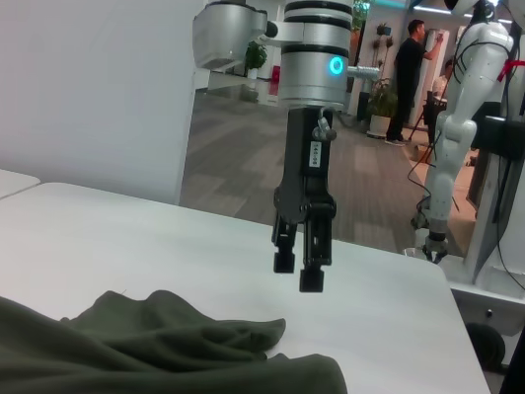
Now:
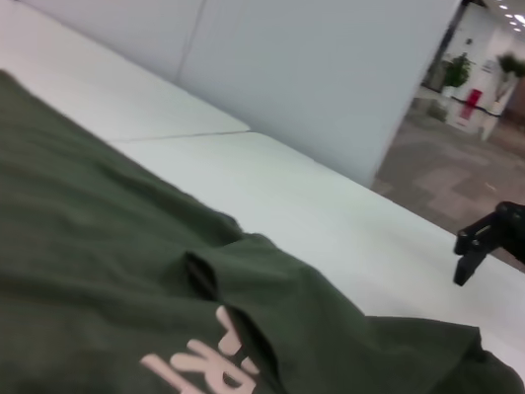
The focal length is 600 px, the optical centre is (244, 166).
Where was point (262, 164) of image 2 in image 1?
[58, 216]
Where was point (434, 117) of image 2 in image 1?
[247, 100]
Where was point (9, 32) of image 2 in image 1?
out of view
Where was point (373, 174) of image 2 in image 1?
[179, 185]
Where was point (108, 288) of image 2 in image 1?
out of view
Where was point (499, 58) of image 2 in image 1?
hidden
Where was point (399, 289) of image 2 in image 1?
[215, 307]
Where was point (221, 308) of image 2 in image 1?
out of view
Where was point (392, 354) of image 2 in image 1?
[205, 389]
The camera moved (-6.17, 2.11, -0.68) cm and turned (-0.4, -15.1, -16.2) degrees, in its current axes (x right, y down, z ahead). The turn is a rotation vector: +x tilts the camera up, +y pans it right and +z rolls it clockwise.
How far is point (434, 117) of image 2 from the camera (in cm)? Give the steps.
Match in image 1: (247, 100)
Lens distortion: small
Without the rotation = (247, 100) rotated by (0.4, 15.1, 16.2) degrees = (427, 120)
Shift in x = 427 - 434 = -7 px, too small to triangulate
Estimated depth ≈ 559.2 cm
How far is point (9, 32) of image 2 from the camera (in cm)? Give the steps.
Match in image 1: out of view, so can't triangulate
Estimated depth ≈ 94.3 cm
